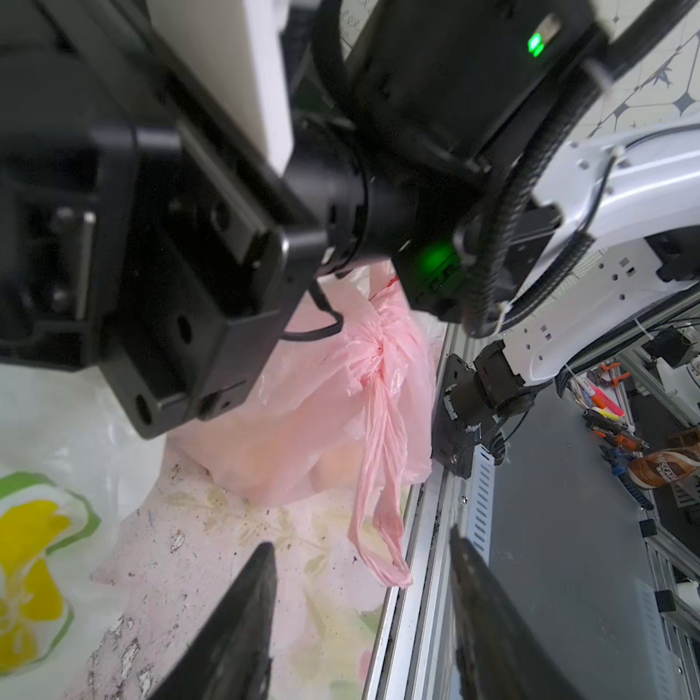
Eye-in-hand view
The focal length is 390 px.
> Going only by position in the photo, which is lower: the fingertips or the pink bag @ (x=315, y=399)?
the fingertips
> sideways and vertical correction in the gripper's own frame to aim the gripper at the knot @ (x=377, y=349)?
right by 0.9 cm and down by 4.2 cm
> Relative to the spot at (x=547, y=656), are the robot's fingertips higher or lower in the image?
higher
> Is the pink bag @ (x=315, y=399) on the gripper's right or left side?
left
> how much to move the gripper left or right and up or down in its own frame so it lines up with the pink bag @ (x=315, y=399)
left by 3.4 cm and down by 7.2 cm
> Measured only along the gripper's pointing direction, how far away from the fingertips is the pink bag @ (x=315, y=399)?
16.8 cm
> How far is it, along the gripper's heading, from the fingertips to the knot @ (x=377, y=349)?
18.3 cm
